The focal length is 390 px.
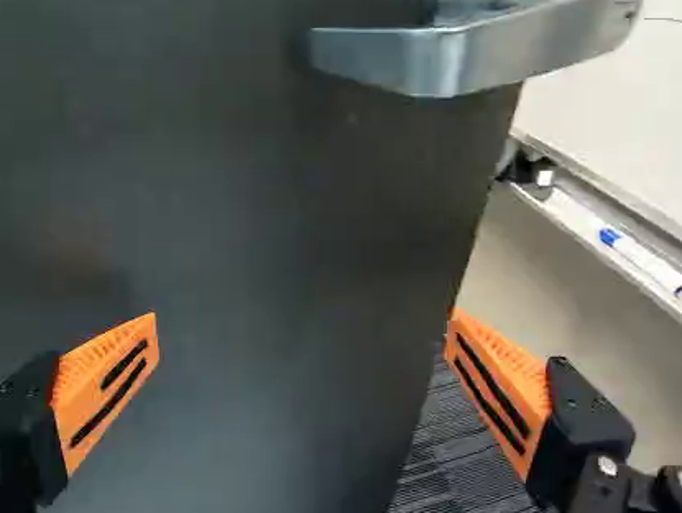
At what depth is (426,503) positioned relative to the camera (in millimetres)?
937

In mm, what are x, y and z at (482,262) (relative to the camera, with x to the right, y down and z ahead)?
(371, 12, 1113)

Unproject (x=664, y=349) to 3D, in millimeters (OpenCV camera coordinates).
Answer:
(537, 153, 736)

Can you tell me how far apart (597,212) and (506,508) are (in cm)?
69.5

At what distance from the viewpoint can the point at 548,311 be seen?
0.95m

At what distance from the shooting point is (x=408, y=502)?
3.067 ft

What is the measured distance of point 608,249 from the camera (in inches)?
23.16

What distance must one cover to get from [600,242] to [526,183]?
0.536ft

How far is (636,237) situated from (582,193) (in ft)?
0.35

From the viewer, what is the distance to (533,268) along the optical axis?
957mm

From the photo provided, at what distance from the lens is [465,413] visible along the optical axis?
1.11 meters

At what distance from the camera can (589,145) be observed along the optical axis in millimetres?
649

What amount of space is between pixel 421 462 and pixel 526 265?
1.736ft

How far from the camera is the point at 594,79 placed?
24.25 inches

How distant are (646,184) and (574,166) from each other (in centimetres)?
10.6

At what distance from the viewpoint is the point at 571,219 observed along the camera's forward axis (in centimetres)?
64.4

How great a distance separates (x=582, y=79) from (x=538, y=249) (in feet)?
1.30

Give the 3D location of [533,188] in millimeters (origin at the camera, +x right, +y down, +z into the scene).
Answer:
(320, -118, 704)
